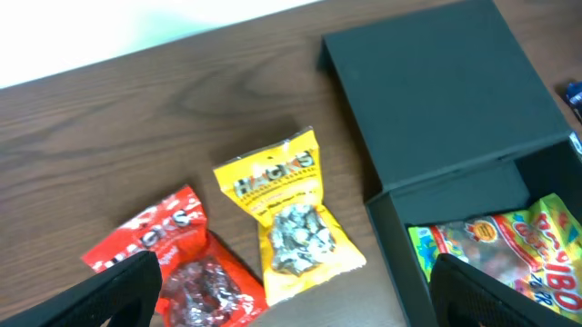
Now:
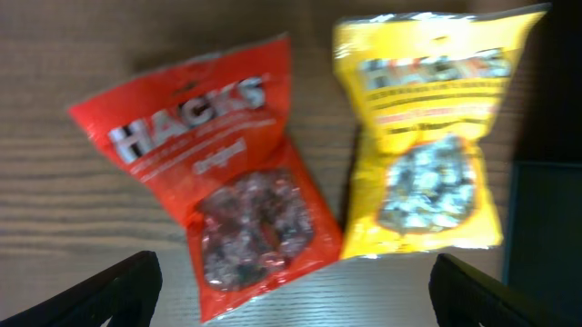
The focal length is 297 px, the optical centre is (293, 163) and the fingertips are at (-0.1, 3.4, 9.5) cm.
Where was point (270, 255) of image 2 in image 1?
[214, 314]
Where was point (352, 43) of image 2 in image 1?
[224, 176]
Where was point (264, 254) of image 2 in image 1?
[210, 315]
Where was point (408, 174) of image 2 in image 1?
[286, 235]
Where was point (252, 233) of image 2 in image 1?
[199, 302]
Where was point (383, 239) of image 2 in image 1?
[289, 282]
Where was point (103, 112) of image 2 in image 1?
[100, 254]
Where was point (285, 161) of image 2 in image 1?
[211, 250]
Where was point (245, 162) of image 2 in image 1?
[182, 258]
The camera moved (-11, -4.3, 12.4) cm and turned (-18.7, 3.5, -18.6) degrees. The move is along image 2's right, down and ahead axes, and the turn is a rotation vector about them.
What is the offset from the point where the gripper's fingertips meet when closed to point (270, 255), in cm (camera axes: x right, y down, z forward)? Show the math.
Same point in image 1: (214, 314)
Lens distortion: small
With the camera's turn undone = (214, 314) rotated by (18.7, -3.5, 18.6) degrees = (176, 177)
Disparity in x = 176 - 270 = -94 px
Pixels from centre = 176 - 293 = -117 px
Depth = (focal length × move right - pixels from centre × move ahead) / disparity = (297 × (-11) - (-117) × 12.4) / (-94) = (-3267 - (-1450.8)) / (-94) = -1816.2 / (-94) = 19.3 cm
Right of the camera = (x - centre x) × depth / focal length = (270 - 293) × 19.3 / 297 = -1.5 cm
Down from the camera = (y - centre y) × depth / focal length = (255 - 163) × 19.3 / 297 = 6.0 cm
From the fingertips = (right, down, depth) - fingertips = (-1.5, 6.0, 19.3) - (-0.1, 3.4, 9.5) = (-1.4, 2.6, 9.8) cm
Between the fingers? no
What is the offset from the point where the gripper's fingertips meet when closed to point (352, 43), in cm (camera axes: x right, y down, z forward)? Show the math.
Same point in image 1: (224, 176)
Lens distortion: small
With the camera's turn undone = (224, 176) rotated by (18.7, -3.5, 18.6) degrees = (216, 50)
Disparity in x = 216 - 352 = -136 px
Pixels from centre = 216 - 293 = -77 px
Depth = (focal length × move right - pixels from centre × move ahead) / disparity = (297 × (-11) - (-77) × 12.4) / (-136) = (-3267 - (-954.8)) / (-136) = -2312.2 / (-136) = 17.0 cm
Right of the camera = (x - centre x) × depth / focal length = (352 - 293) × 17.0 / 297 = 3.4 cm
Down from the camera = (y - centre y) × depth / focal length = (43 - 163) × 17.0 / 297 = -6.9 cm
From the fingertips = (right, down, depth) - fingertips = (3.4, -6.9, 17.0) - (-0.1, 3.4, 9.5) = (3.5, -10.3, 7.5) cm
Between the fingers? no
